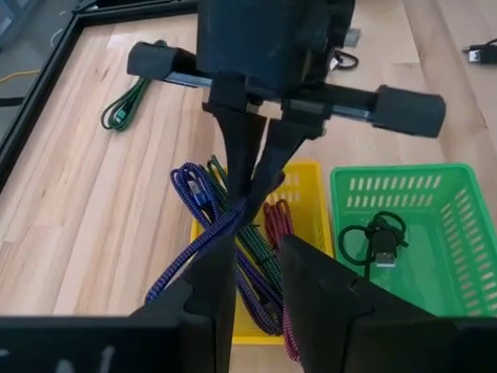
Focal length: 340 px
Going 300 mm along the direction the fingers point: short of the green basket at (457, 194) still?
No.

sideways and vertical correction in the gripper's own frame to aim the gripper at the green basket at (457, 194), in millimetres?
The gripper should go 182 mm right and 43 mm down.

